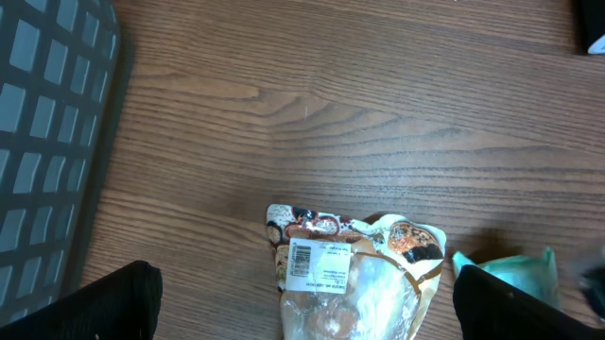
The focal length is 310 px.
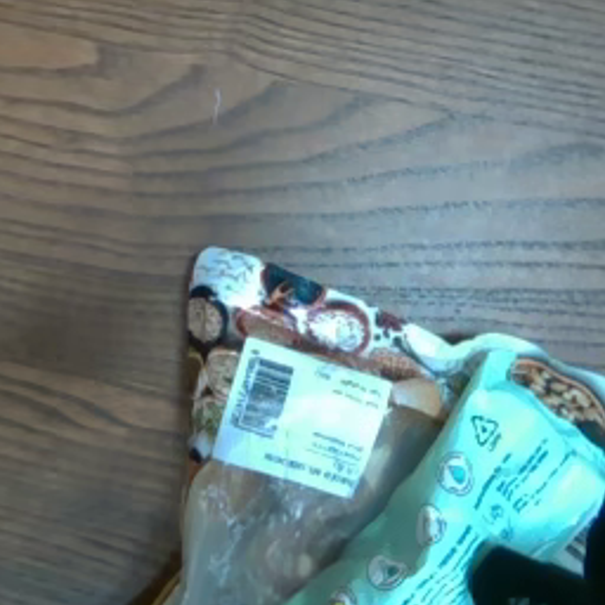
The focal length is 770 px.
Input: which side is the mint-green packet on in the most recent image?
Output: right
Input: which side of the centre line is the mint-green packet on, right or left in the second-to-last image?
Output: right
